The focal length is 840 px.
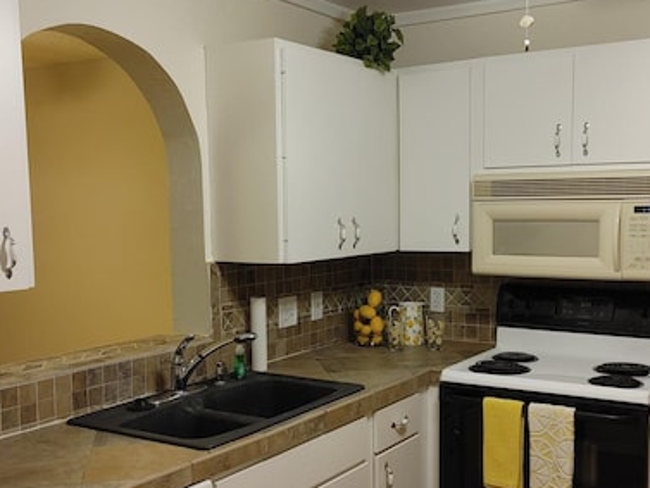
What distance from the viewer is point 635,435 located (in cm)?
267

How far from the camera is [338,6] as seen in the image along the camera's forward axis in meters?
3.67

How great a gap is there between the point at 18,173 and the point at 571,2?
91.6 inches

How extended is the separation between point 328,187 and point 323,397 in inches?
31.4

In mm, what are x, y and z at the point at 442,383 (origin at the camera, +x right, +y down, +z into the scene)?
(431, 514, 3058)

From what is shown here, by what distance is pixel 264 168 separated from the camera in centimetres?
289

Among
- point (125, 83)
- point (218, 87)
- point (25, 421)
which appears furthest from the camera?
point (125, 83)

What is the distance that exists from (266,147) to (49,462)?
129cm

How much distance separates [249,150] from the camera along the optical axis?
2925 mm

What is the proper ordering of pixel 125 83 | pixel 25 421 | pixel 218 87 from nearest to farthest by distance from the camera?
1. pixel 25 421
2. pixel 218 87
3. pixel 125 83

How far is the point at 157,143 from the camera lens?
158 inches

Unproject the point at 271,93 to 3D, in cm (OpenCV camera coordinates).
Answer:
(-18, -50, 288)

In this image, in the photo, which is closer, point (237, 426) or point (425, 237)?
point (237, 426)

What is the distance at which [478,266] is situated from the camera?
329 centimetres

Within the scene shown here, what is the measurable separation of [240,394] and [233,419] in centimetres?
40

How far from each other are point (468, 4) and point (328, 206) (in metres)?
1.16

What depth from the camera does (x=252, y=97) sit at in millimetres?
2911

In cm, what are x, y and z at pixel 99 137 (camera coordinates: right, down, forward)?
(-113, -53, 428)

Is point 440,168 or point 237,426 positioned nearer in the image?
point 237,426

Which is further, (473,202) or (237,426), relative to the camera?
(473,202)

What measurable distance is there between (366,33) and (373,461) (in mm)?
1656

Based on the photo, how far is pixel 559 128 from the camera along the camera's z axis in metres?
3.12

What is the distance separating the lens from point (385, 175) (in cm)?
343
